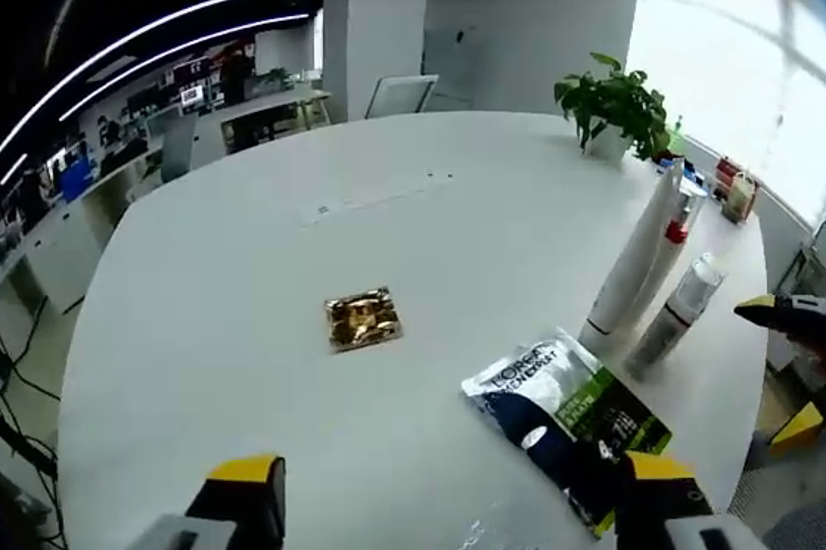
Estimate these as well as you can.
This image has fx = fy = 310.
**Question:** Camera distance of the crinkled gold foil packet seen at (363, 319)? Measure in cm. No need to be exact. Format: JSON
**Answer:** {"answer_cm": 28}

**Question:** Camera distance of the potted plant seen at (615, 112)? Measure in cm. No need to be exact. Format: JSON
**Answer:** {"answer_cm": 60}

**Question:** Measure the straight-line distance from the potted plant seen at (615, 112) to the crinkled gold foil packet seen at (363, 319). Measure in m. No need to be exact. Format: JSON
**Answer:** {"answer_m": 0.83}

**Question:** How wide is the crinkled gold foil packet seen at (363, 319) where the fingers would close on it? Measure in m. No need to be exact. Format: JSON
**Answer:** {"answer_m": 0.06}

